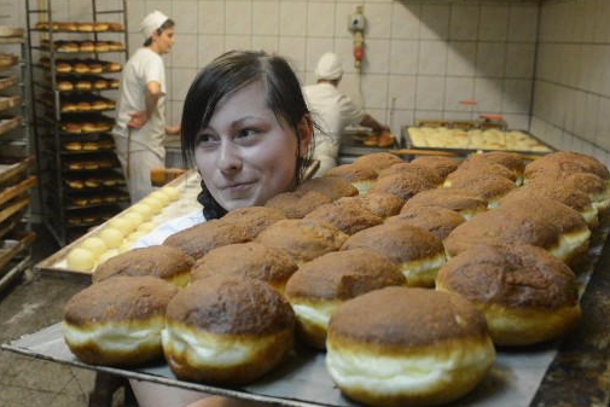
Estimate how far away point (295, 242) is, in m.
0.902
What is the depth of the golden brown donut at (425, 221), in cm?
97.4
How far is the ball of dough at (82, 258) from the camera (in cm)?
215.0
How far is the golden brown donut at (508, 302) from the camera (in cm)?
71.0
